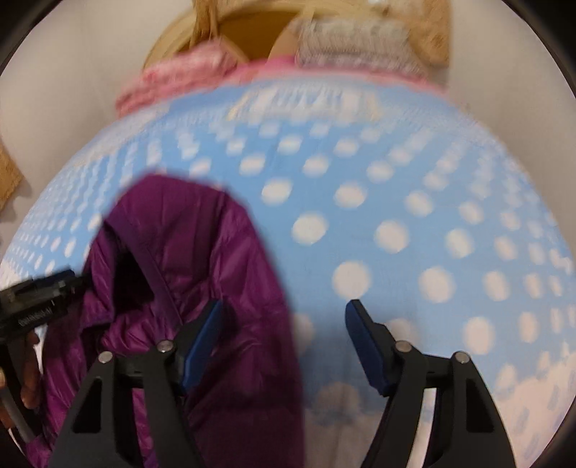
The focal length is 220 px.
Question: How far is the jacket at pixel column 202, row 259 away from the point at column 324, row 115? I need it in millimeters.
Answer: Roughly 322 millimeters.

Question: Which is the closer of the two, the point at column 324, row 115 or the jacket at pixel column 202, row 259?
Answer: The jacket at pixel column 202, row 259 is in front.

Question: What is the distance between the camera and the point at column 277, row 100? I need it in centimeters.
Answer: The camera is 40.5 centimeters from the point at column 277, row 100.

